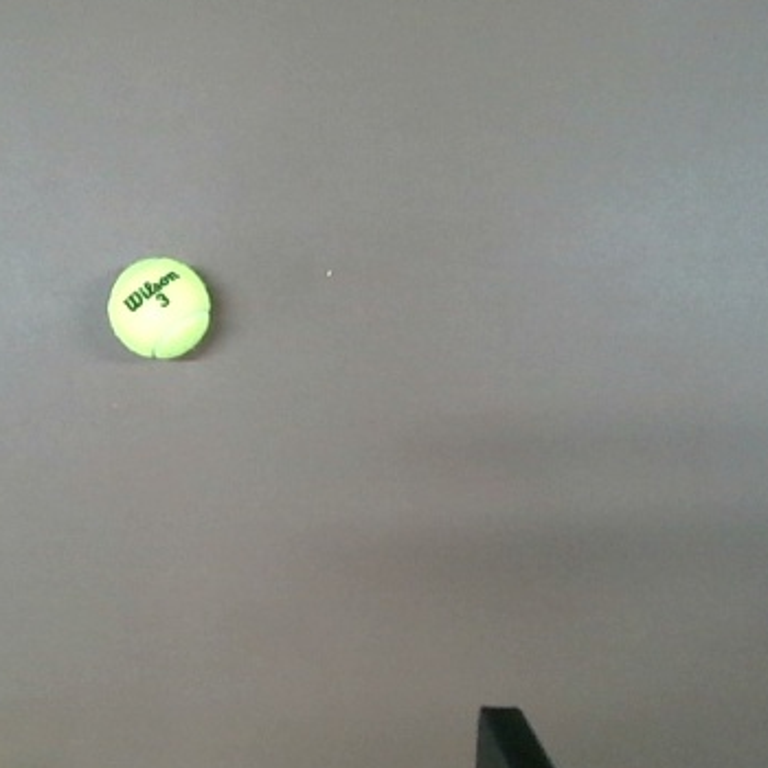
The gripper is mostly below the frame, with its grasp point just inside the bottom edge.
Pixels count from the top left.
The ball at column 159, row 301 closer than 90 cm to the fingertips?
yes
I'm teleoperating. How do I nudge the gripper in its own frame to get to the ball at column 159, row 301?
left: 7.0 cm, then up: 11.3 cm, then forward: 40.4 cm
